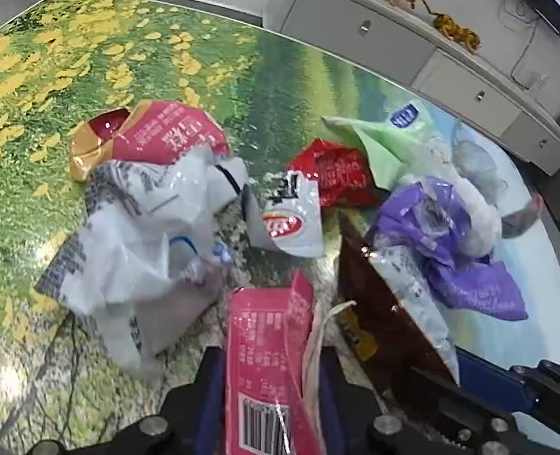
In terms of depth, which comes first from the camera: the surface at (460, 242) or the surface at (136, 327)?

The surface at (136, 327).

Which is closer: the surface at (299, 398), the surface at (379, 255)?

The surface at (299, 398).

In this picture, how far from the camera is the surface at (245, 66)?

Around 27.3 cm.

